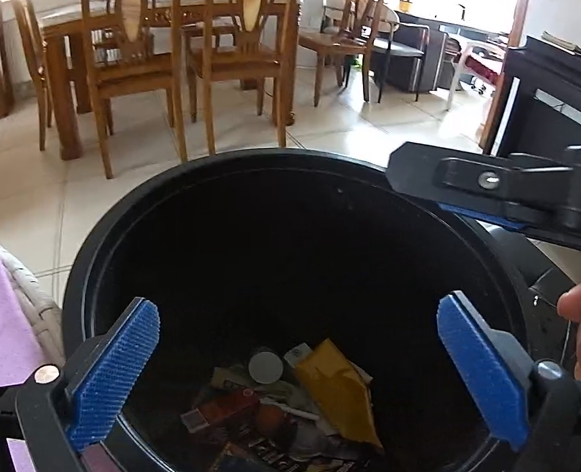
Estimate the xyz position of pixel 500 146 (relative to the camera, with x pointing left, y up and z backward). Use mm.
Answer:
(-1278, 520, -1845)

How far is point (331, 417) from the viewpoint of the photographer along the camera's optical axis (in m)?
0.367

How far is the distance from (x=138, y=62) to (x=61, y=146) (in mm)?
724

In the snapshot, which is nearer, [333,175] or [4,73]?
[333,175]

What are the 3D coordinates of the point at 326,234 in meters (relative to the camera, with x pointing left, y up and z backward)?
(-0.036, 0.002, -0.356)

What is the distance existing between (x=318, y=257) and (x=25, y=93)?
11.724 ft

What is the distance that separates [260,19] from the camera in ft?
4.970

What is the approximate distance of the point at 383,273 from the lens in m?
0.344

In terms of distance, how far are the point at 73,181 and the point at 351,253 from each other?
177.1 centimetres

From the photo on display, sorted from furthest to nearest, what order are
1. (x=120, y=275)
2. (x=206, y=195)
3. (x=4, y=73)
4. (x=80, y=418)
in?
(x=4, y=73) → (x=206, y=195) → (x=120, y=275) → (x=80, y=418)

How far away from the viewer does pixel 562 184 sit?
91mm

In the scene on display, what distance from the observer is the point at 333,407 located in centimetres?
36.7

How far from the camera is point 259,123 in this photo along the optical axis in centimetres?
228.0

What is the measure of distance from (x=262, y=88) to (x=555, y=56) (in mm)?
1878

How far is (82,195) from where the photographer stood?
1.550 metres

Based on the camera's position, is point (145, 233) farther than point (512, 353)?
Yes

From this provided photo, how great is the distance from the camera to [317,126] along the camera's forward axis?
2.352m

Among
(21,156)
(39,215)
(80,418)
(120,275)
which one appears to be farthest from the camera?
(21,156)

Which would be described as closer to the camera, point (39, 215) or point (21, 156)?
point (39, 215)

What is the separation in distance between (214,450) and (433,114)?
310.7 cm

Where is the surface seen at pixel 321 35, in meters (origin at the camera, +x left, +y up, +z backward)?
(-0.263, 1.728, -2.728)

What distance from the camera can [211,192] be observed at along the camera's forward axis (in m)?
0.291

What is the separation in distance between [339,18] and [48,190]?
282.5 cm
